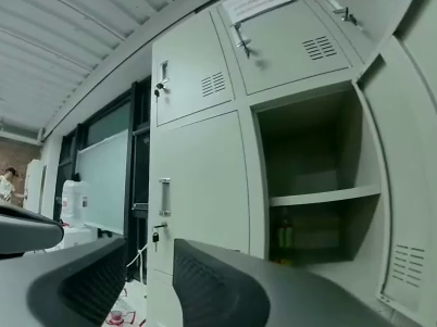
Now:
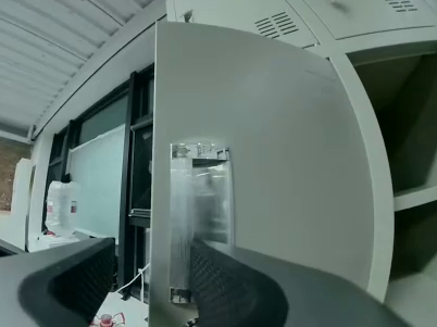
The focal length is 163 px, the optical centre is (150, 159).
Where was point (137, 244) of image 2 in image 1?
[139, 233]
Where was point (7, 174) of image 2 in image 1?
[18, 174]
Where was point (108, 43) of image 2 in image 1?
[111, 56]
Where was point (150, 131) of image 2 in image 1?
[148, 138]
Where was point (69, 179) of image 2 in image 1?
[78, 178]
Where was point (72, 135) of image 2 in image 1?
[80, 137]
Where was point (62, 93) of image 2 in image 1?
[70, 100]
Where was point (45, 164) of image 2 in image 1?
[55, 164]
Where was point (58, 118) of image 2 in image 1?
[66, 122]
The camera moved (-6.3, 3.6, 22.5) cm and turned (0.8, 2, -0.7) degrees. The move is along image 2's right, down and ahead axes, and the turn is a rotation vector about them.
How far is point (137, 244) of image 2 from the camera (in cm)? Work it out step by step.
Match in image 1: (139, 233)
Lens distortion: too large to triangulate
Estimated depth ≈ 131.7 cm
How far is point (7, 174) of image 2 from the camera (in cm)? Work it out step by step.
Match in image 1: (18, 174)
Lens distortion: too large to triangulate
Estimated depth ≈ 326.1 cm
